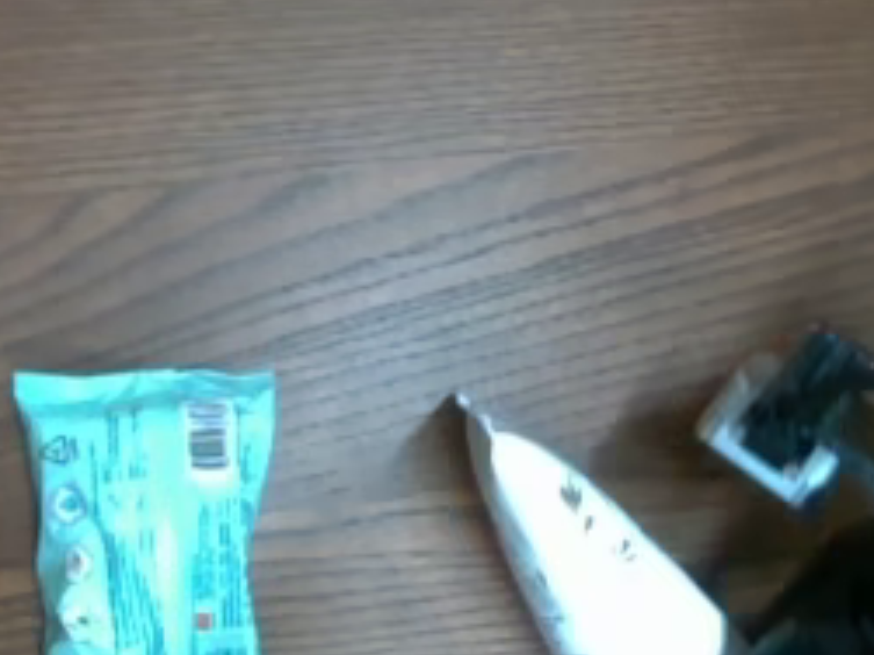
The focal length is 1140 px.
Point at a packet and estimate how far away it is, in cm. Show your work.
Position in the image: (151, 437)
Edge pixels: (39, 585), (245, 577)
Span in the image = √((245 − 39)² + (585 − 577)²) = 206 px
True span ≈ 6.5 cm
Distance = focal length × true span / span in the image = 1140 × 6.5 / 206 = 36.0 cm
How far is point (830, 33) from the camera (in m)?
0.462
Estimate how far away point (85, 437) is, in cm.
36.6
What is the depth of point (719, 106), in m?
0.447
